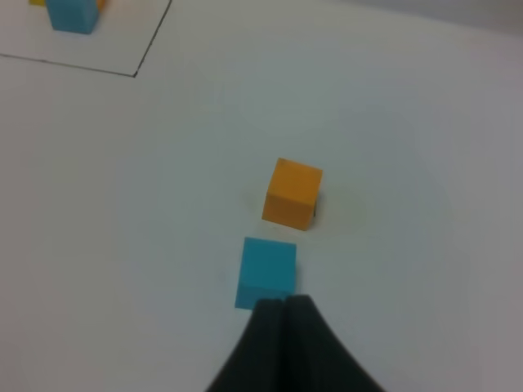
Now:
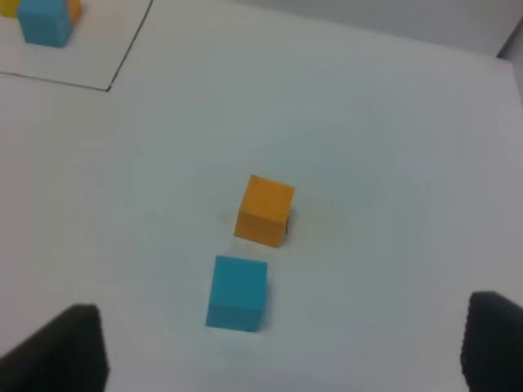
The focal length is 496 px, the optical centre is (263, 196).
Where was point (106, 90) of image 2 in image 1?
[133, 75]
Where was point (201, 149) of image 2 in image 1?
[227, 133]
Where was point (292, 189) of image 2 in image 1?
[321, 171]
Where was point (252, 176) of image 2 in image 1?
[279, 159]
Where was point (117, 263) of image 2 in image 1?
[146, 245]
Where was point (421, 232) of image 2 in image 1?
[452, 215]
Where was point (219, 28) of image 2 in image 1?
[244, 12]
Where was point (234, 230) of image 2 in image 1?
[262, 214]
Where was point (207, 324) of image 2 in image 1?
[236, 306]
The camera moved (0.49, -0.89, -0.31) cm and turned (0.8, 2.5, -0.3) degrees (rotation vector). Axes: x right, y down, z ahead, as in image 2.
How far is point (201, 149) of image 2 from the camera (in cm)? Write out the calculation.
In image 1: (227, 133)
Lens distortion: small
Without the rotation = (227, 133) rotated by (-0.8, -2.5, 0.3) degrees = (206, 140)
Disparity in y = 140 - 149 = -9 px, too small to triangulate
Estimated depth ≈ 48.9 cm
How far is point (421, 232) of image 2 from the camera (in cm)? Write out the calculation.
In image 1: (452, 215)
Lens distortion: small
Without the rotation = (452, 215) rotated by (-0.8, -2.5, 0.3) degrees = (428, 223)
Disparity in y = 223 - 232 = -9 px, too small to triangulate
Estimated depth ≈ 46.9 cm
